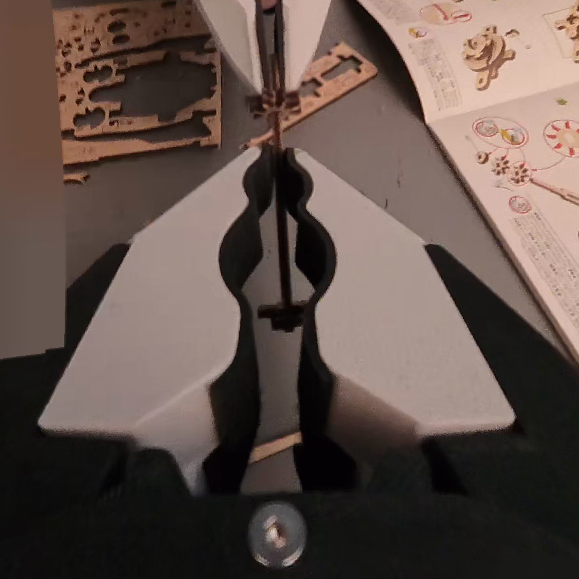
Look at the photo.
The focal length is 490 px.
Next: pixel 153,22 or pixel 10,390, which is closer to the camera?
pixel 10,390
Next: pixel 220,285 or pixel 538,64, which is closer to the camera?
pixel 220,285
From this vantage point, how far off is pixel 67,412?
2.8 inches
